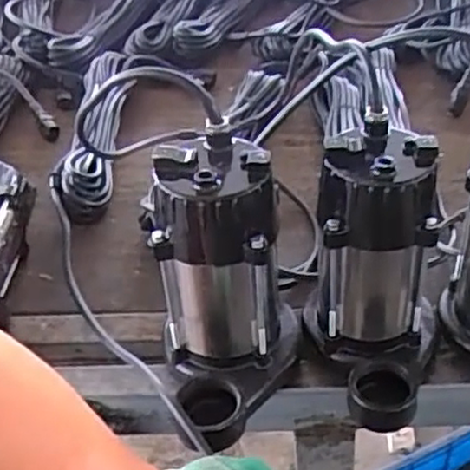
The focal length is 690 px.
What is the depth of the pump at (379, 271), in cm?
55.8
